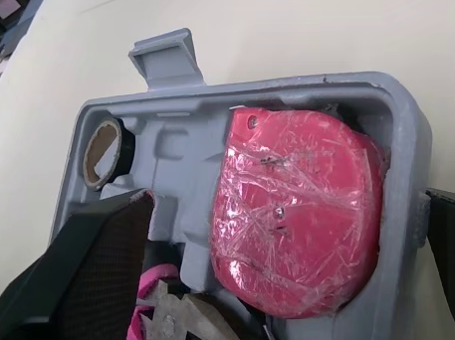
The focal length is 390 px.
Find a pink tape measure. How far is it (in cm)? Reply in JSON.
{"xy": [302, 202], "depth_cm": 10.5}
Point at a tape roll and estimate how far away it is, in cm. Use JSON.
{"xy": [105, 148], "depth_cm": 19.4}
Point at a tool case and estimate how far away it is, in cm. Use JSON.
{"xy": [403, 133], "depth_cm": 9.2}
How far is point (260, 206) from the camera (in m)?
0.115
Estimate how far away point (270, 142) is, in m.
0.116
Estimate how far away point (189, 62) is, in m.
0.155
